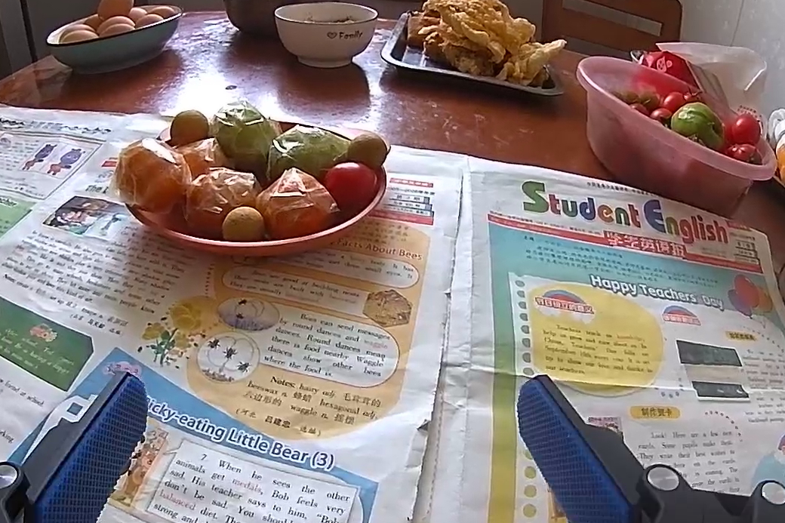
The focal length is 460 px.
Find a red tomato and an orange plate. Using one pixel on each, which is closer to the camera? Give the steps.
Red tomato: at (349, 183), depth ≈ 25.1 cm
Orange plate: at (261, 245), depth ≈ 22.0 cm
Depths: 22.0 < 25.1
Closer: orange plate
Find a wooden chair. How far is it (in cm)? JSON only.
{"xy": [607, 7], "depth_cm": 91.4}
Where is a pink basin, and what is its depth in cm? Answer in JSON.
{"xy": [654, 155], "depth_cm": 28.0}
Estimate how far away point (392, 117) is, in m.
0.392
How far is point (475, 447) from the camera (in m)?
0.171
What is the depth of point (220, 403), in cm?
18.5
